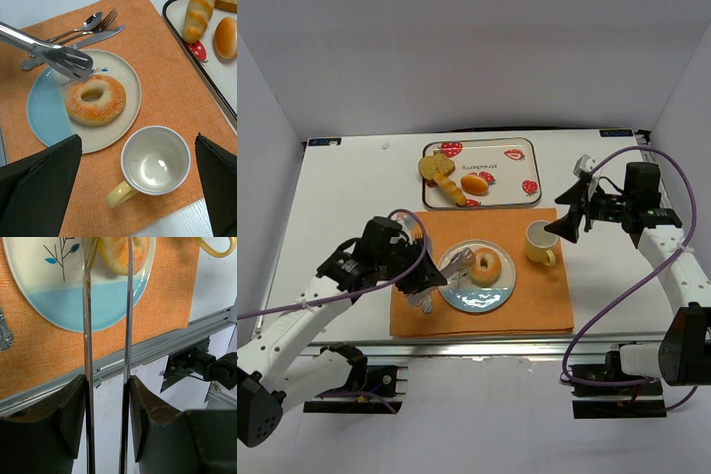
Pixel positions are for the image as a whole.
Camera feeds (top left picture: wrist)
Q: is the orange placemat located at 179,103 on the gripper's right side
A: Yes.
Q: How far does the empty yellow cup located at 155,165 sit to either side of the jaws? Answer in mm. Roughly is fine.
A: Right: 19 mm.
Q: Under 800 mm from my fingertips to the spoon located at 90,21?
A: Yes.
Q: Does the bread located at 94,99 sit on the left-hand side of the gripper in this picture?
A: Yes.
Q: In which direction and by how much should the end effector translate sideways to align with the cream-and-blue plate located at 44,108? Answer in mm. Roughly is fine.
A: Left: 179 mm.
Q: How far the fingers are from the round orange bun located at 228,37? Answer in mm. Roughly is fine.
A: 320 mm.
